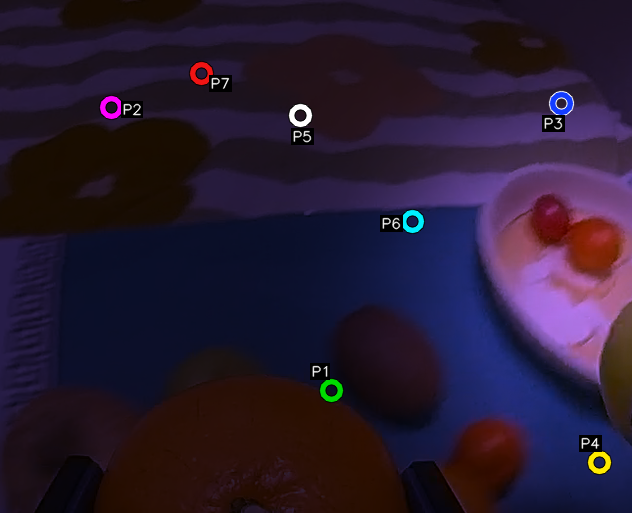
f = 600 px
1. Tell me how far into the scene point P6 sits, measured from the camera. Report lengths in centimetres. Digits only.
41.7
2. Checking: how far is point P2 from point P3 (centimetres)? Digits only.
68.5
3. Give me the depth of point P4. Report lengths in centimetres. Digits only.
29.5
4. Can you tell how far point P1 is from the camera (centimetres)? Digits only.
31.2
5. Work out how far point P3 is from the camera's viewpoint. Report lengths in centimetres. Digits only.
89.8
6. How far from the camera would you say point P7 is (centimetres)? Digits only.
85.4
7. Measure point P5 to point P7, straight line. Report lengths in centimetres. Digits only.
17.0
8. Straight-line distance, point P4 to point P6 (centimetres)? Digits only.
20.4
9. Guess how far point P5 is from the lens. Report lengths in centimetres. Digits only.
81.1
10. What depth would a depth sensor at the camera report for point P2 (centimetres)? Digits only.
77.8
